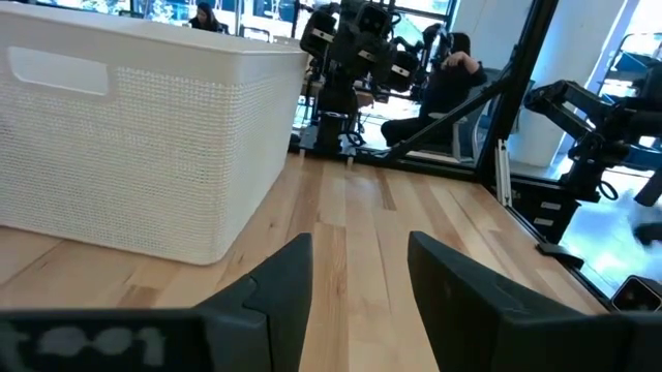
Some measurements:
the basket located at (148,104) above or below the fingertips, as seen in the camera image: Above.
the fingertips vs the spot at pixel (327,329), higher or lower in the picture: Higher.
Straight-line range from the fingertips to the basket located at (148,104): 0.25 m.
